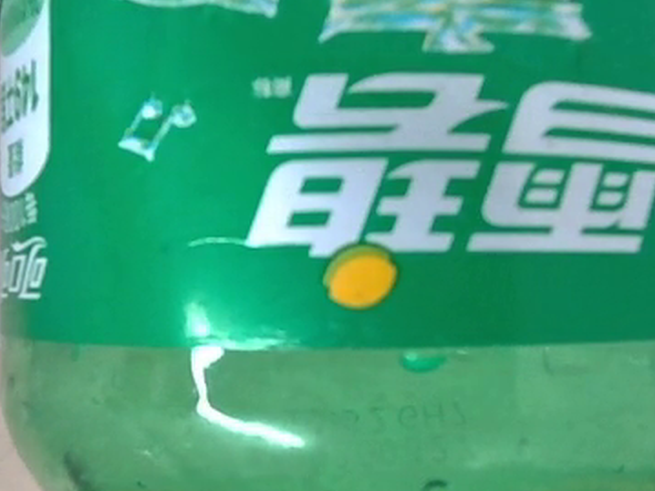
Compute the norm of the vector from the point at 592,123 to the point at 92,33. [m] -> 0.041
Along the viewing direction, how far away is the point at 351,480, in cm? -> 5.3
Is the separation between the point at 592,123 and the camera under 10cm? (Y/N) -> Y.
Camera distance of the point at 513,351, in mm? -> 54
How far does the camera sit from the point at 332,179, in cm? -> 5.4
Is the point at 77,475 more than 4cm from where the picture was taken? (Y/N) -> Y.
